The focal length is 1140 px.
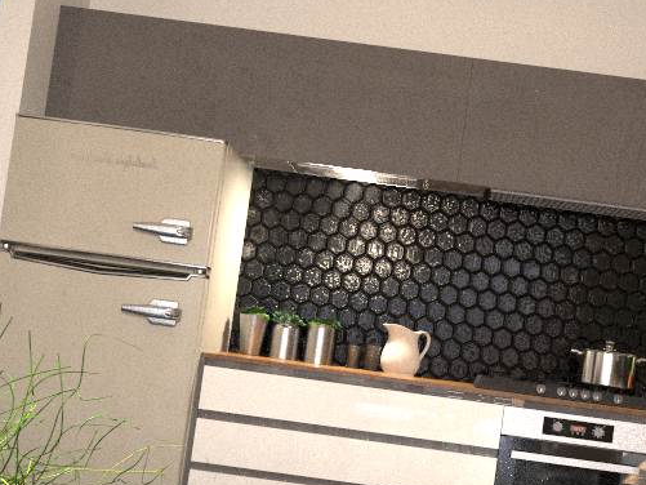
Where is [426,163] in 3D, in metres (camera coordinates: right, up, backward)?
(0.43, 0.33, -4.73)

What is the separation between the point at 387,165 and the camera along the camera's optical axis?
15.6 ft

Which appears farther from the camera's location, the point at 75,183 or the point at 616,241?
the point at 616,241

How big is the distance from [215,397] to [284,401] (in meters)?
0.27

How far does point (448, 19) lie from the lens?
16.9 feet

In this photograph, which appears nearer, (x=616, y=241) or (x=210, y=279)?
(x=210, y=279)

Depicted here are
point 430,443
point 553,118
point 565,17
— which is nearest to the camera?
point 430,443

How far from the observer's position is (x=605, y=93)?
4688 millimetres

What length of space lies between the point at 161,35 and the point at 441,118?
1.22m

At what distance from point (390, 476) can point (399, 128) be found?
143cm

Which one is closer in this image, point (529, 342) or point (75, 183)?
point (75, 183)

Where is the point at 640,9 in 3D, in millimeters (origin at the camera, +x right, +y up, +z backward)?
(1417, 1041, -5062)

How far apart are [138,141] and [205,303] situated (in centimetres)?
67

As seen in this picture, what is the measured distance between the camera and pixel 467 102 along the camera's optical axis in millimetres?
5070

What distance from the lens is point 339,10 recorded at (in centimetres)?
519

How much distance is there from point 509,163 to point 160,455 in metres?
1.83

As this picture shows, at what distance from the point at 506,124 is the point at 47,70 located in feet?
6.28

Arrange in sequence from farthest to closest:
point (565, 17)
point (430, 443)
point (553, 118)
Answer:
1. point (565, 17)
2. point (553, 118)
3. point (430, 443)

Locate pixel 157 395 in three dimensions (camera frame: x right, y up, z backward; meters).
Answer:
(-0.63, -0.58, -4.39)

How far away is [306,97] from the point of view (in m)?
4.80

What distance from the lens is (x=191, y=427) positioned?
4.47 meters

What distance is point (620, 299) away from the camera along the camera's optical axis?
4.94 meters

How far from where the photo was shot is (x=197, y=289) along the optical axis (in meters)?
4.42
